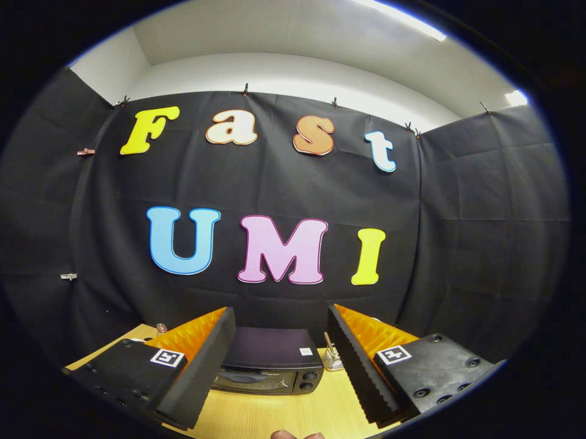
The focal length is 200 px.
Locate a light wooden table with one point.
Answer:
(278, 414)

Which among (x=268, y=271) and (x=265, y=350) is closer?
(x=265, y=350)

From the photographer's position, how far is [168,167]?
0.69 metres

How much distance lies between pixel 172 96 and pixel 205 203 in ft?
2.54

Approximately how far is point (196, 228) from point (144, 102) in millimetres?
952

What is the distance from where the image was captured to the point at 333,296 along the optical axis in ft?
2.60

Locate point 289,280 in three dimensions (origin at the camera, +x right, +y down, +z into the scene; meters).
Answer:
(-0.014, 0.283, 0.759)

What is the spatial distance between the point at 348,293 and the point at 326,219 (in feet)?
1.32

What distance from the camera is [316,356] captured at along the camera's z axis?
0.42 metres

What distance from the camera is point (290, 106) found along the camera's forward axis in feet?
2.66

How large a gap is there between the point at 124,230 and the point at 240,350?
73.9cm

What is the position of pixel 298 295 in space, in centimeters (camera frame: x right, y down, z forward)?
(2.5, 36.1, 76.2)

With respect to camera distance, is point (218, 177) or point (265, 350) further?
point (218, 177)

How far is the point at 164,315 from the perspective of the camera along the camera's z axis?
0.64 m

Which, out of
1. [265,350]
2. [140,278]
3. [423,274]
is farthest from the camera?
[423,274]

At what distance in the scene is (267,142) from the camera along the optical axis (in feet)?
2.54

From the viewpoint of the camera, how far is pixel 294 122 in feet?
2.67

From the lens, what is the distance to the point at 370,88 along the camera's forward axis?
0.96m

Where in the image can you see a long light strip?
(406, 18)

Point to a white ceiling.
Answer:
(278, 36)

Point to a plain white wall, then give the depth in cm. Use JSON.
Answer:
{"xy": [290, 75], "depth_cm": 86.7}
